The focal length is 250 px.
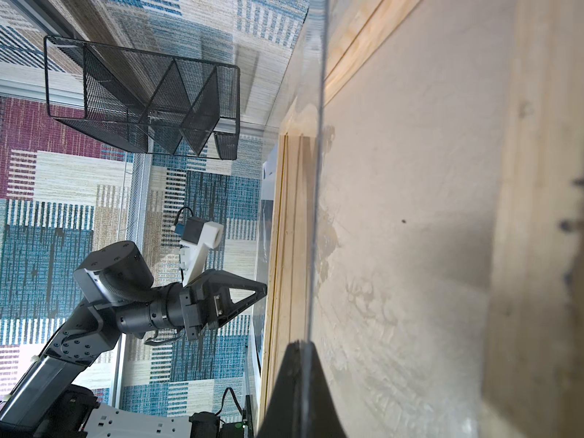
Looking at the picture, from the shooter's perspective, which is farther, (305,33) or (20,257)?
(20,257)

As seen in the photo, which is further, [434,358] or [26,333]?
[26,333]

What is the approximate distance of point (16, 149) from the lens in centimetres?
74.1

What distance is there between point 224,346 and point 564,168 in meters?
0.993

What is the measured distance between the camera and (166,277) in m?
0.842

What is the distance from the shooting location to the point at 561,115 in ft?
0.192

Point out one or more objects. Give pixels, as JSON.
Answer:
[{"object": "clear pane", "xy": [315, 227]}]

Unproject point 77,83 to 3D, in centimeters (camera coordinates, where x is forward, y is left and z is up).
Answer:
(67.2, 57.2, 34.1)

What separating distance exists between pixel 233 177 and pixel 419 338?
33.42 inches

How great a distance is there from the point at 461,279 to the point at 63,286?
40.91 inches

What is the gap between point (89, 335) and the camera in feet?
1.097

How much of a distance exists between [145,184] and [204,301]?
0.610m

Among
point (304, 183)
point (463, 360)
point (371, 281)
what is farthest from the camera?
point (304, 183)

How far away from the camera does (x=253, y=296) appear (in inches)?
14.03

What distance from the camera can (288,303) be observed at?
1.016 feet

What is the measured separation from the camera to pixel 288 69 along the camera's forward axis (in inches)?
16.78

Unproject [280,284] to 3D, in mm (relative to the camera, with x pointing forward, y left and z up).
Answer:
(347, 16, -85)

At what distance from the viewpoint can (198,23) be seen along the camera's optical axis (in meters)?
0.432
